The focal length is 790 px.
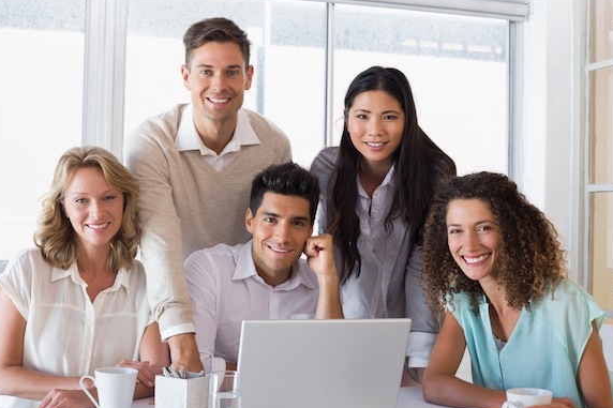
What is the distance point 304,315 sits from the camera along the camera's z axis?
228cm

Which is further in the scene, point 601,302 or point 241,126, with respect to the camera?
point 601,302

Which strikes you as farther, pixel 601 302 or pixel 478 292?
pixel 601 302

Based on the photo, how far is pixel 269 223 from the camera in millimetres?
2236

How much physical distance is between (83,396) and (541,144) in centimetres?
271

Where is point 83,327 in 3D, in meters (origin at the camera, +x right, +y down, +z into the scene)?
(-0.58, 0.32, 2.03)

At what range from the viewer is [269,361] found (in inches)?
57.4

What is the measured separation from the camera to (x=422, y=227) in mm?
2255

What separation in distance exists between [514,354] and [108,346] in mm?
1017

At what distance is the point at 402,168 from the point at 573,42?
73.3 inches

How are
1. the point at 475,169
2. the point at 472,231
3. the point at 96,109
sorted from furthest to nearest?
the point at 475,169 > the point at 96,109 > the point at 472,231

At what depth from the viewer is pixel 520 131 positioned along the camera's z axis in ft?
12.9

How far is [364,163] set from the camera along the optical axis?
236 cm

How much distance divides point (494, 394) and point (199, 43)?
1.30m

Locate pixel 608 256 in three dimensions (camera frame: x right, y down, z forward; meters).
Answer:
(1.32, 0.23, 3.45)

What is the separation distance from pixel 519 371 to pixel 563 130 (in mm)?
2169

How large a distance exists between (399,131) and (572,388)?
0.86 meters

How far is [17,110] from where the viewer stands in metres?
3.19

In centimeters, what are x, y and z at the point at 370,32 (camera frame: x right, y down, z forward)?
(30, -80, 369)

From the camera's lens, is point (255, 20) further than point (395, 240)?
Yes

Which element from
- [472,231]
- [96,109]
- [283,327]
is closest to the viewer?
[283,327]

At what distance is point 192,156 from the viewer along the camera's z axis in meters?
2.35

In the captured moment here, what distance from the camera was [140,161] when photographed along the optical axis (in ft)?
7.35
